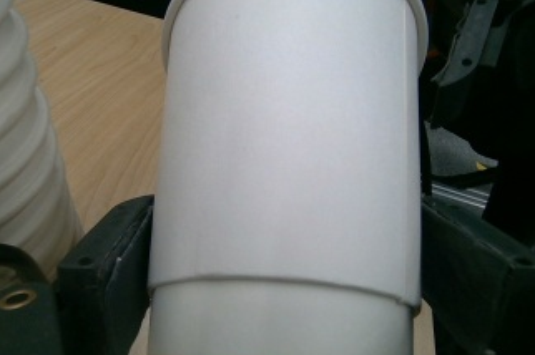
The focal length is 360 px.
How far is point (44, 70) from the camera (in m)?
0.371
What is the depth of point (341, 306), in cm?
6.1
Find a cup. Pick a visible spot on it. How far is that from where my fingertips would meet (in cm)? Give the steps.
Where the fingertips would meet: at (275, 221), depth ≈ 11.4 cm
Cup: at (288, 204), depth ≈ 6.3 cm
Forward = object depth - fingertip depth = 6.3 - 11.4 = -5.1 cm
Right of the fingertips ≈ -0.2 cm
Down from the fingertips ≈ -0.6 cm
Total distance = √(forward² + right² + down²) = √((-5.1)² + (-0.2)² + (-0.6)²) = 5.1 cm
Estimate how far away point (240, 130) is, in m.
0.067
